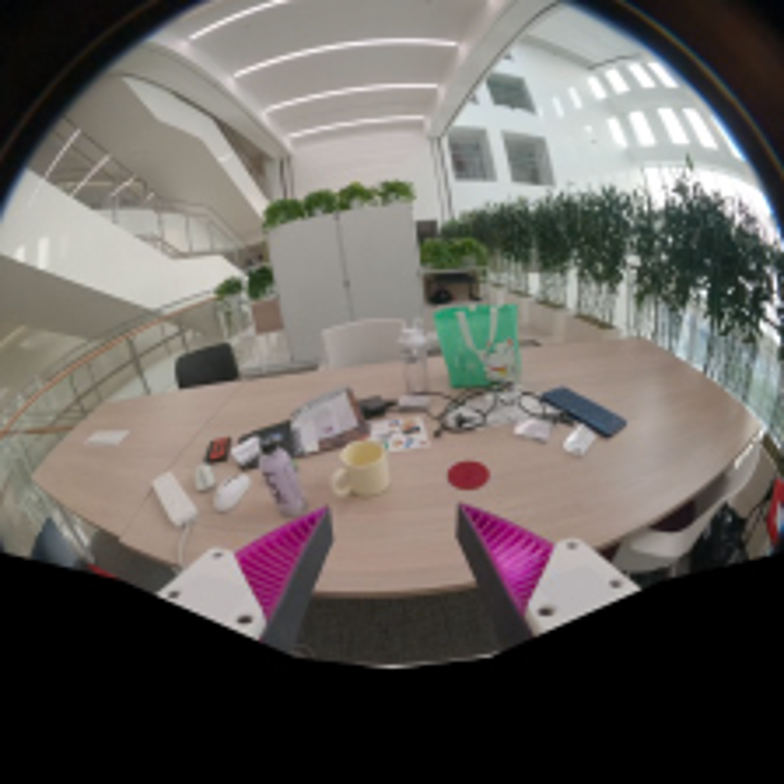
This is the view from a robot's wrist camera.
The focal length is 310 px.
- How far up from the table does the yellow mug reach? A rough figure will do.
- Roughly 79 millimeters.
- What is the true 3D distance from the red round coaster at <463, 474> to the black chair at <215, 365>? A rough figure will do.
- Roughly 1662 millimeters.
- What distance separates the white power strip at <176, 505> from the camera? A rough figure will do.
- Roughly 554 millimeters.
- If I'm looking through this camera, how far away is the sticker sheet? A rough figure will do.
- Roughly 821 millimeters.
